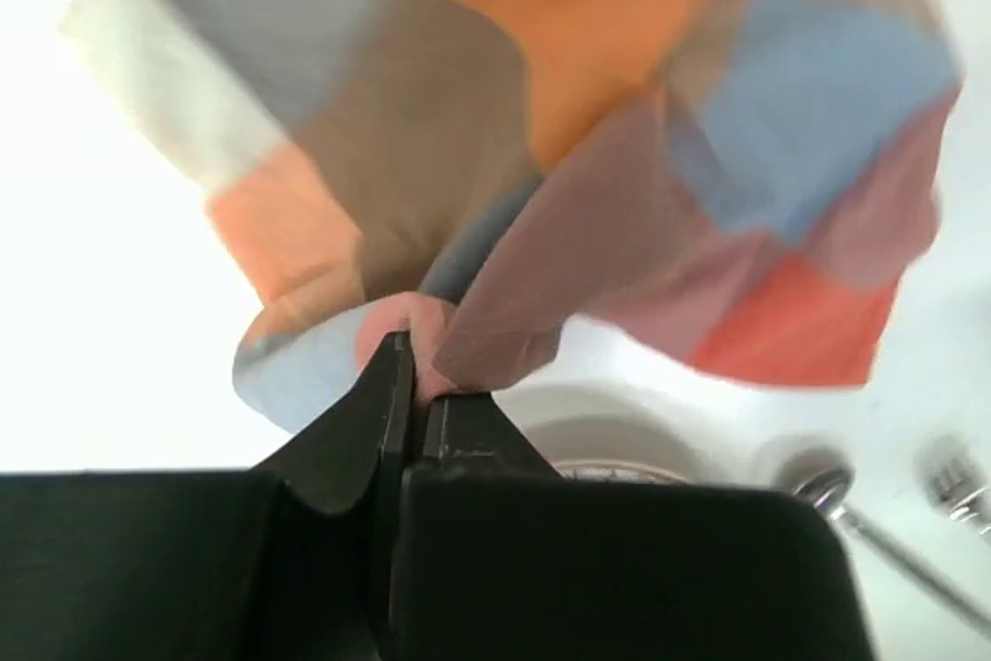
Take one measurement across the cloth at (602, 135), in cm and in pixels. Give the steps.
True size: about 33.5 cm
Edges: (149, 135), (941, 135)
Apparent size = 941 - 149 = 792 px
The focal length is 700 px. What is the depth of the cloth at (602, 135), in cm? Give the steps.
Distance = focal length * true size / apparent size = 700 * 33.5 / 792 = 29.6 cm
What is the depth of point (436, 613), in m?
0.03
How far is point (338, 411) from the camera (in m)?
0.10
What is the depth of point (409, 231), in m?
0.29
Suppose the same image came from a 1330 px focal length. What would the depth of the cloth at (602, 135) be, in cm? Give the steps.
Distance = focal length * true size / apparent size = 1330 * 33.5 / 792 = 56.3 cm
